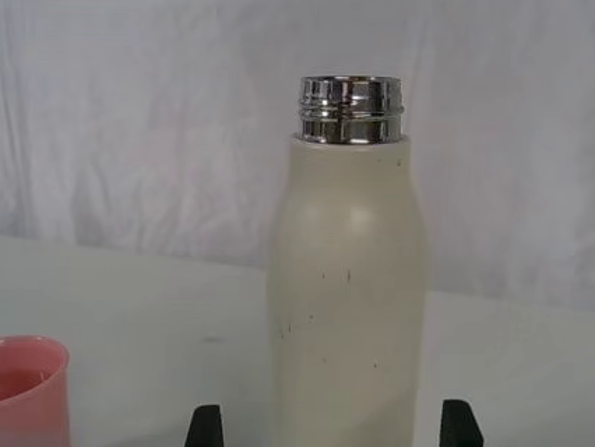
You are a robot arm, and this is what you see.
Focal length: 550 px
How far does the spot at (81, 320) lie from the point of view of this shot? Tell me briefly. The depth is 51.5 cm.
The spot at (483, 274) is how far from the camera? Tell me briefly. 60.9 cm from the camera.
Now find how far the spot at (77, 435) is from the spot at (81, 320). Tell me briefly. That's roughly 17.4 cm.
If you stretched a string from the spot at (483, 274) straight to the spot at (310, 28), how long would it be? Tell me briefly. Straight line: 33.0 cm.
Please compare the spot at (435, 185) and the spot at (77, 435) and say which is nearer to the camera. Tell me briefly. The spot at (77, 435), I think.
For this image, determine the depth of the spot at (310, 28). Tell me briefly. Roughly 59.7 cm from the viewpoint.
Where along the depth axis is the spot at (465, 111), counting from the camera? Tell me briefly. The spot at (465, 111) sits about 56.8 cm away.
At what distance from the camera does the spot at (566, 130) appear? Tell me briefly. I'd estimate 54.4 cm.
